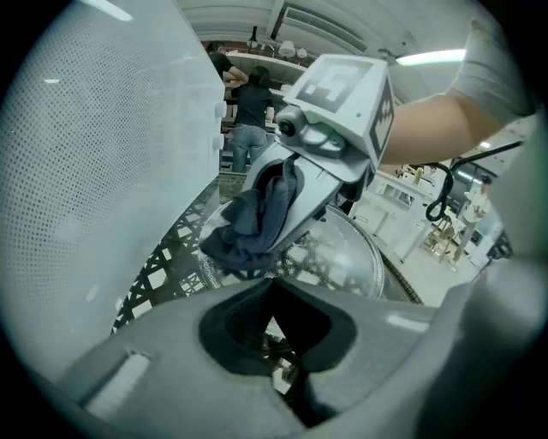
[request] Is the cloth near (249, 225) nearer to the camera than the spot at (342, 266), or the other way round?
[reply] The cloth near (249, 225).
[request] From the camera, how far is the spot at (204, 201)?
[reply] 26.5 cm.
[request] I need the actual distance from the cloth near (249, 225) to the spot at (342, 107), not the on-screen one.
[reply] 14.0 cm.
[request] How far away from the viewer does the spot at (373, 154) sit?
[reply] 9.8 cm.
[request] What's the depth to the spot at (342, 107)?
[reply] 8.5 cm.
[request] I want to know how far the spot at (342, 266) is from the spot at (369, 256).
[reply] 4.8 cm.
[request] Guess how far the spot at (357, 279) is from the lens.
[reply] 14.4 cm.
